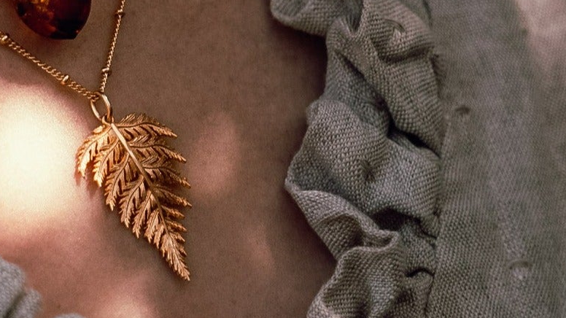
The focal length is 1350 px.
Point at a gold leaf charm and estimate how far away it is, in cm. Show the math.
Location: (138, 180)
Edges: (102, 96), (186, 279)
Apparent size = √((186 − 102)² + (279 − 96)²) = 201 px
True size ≈ 3.2 cm
Depth = focal length × true size / apparent size = 1350 × 3.2 / 201 = 21.5 cm
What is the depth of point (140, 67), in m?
0.226
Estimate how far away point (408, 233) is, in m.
0.212
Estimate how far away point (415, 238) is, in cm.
21.2
